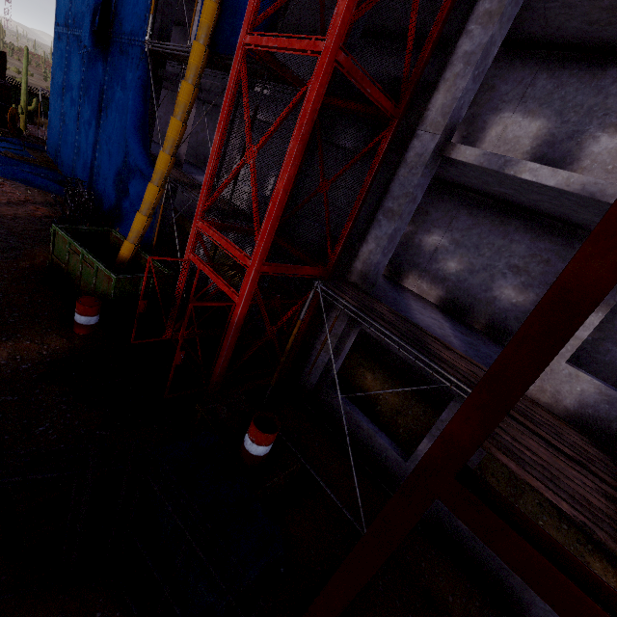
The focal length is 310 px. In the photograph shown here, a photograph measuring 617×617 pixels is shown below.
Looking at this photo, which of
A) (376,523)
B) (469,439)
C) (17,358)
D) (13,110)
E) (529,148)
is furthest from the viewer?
(13,110)

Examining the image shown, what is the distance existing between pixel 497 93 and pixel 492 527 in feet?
38.2

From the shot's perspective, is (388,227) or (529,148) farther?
(529,148)

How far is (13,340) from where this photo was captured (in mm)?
7383

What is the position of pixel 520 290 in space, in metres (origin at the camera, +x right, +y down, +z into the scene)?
(6.39, -0.54, 9.31)

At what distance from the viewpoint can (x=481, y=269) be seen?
995cm

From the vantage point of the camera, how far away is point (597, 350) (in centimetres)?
825

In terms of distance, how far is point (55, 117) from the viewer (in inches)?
834

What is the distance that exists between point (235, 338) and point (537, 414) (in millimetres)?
5984

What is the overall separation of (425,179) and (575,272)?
5.63m

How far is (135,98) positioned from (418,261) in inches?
489

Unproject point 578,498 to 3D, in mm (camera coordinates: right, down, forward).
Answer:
(2976, 2095, 3395)

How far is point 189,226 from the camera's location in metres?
20.8

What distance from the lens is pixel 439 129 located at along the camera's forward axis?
22.0 ft

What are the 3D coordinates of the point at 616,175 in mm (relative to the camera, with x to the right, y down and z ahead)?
(7882, -3392, 7895)

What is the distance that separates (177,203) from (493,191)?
68.2ft

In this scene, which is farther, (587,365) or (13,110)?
(13,110)

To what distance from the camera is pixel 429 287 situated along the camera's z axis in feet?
36.2

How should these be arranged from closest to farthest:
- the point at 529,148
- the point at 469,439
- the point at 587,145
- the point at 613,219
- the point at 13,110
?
the point at 613,219
the point at 469,439
the point at 587,145
the point at 529,148
the point at 13,110

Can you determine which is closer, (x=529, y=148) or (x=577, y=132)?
(x=577, y=132)

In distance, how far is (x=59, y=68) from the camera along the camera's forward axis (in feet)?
65.8

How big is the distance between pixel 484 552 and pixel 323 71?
9915mm

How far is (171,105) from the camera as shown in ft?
74.3
